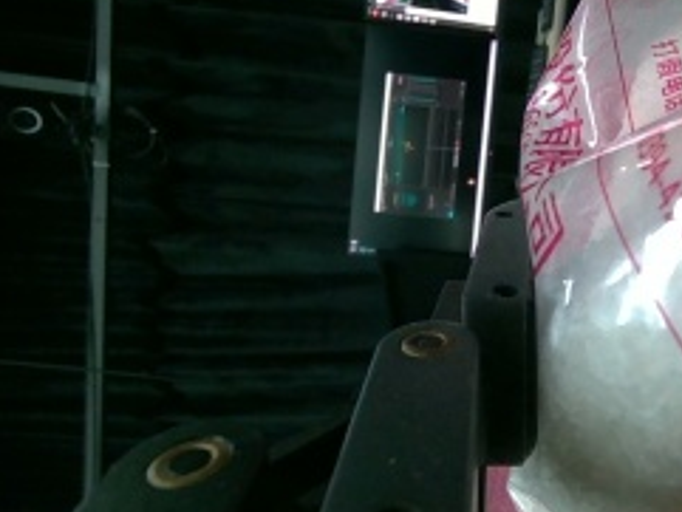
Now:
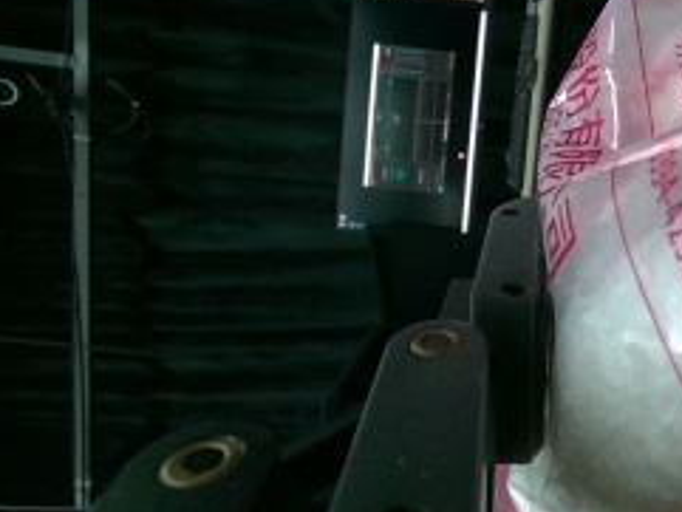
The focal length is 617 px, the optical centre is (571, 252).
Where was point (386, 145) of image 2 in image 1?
[397, 171]
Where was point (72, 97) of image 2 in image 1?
[92, 125]
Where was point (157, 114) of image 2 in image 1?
[174, 140]
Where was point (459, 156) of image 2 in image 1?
[469, 182]
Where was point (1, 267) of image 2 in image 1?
[19, 290]
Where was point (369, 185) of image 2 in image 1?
[380, 210]
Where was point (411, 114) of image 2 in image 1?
[422, 141]
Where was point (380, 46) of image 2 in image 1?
[393, 75]
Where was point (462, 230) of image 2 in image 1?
[472, 255]
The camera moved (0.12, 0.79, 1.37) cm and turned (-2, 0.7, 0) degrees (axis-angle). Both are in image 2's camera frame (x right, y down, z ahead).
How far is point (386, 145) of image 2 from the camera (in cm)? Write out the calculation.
Match in image 1: (397, 171)
Lens distortion: small
Corrected for the turn = (397, 171) rotated by (2, -0.7, 0) degrees = (388, 149)
Parallax in y = 149 − 145 = 4 px, too small to triangulate
Estimated depth ≈ 172.3 cm
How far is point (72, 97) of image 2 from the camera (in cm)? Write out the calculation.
Match in image 1: (92, 125)
Lens distortion: small
Corrected for the turn = (92, 125) rotated by (2, -0.7, 0) degrees = (76, 101)
Parallax in x = 76 − 72 = 4 px, too small to triangulate
Estimated depth ≈ 211.4 cm
